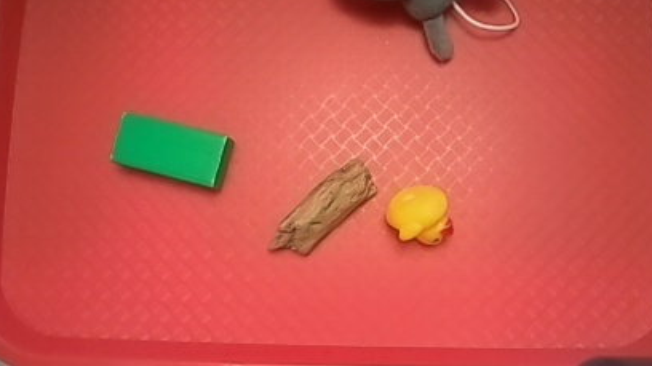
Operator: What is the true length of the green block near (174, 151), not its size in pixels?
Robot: around 2.6 in
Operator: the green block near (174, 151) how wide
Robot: around 1.2 in
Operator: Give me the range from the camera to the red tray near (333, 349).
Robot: around 11.4 in
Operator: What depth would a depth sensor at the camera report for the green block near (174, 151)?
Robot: around 11.5 in
